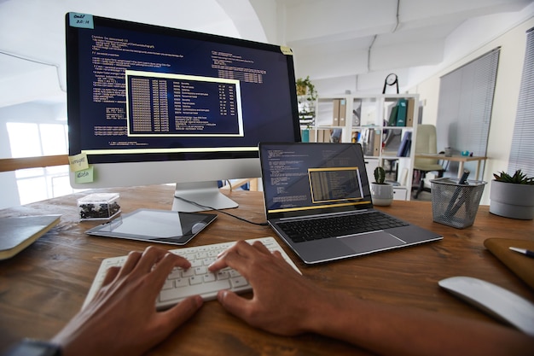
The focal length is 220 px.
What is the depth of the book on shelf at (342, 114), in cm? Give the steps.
Opposite edges: (342, 99), (341, 126)
Physical span ≈ 37.7 cm
Span in the image = sqrt((342 - 341)^2 + (126 - 99)^2) = 27 px
Depth = focal length * physical span / span in the image = 220 * 37.7 / 27 = 307.2 cm
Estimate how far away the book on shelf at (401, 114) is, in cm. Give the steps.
Opposite edges: (403, 98), (400, 126)
Physical span ≈ 37.3 cm
Span in the image = sqrt((403 - 400)^2 + (126 - 98)^2) = 28 px
Depth = focal length * physical span / span in the image = 220 * 37.3 / 28 = 293.1 cm
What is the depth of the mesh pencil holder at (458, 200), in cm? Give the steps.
Opposite edges: (430, 183), (486, 183)
Physical span ≈ 14.9 cm
Span in the image = 486 - 430 = 56 px
Depth = focal length * physical span / span in the image = 220 * 14.9 / 56 = 58.5 cm
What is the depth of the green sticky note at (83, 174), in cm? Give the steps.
Opposite edges: (74, 174), (93, 174)
Physical span ≈ 4.8 cm
Span in the image = 93 - 74 = 19 px
Depth = focal length * physical span / span in the image = 220 * 4.8 / 19 = 55.6 cm
